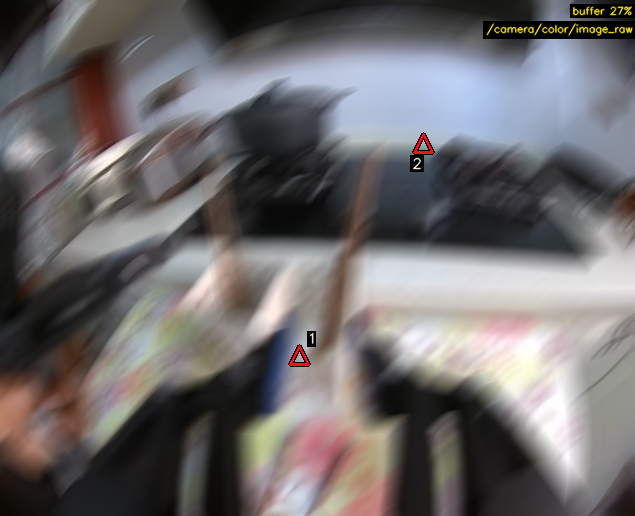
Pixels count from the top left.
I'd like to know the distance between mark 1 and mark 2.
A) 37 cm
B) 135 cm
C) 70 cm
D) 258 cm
C
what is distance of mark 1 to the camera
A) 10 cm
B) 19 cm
B
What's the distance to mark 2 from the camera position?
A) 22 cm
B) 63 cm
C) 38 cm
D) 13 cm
B
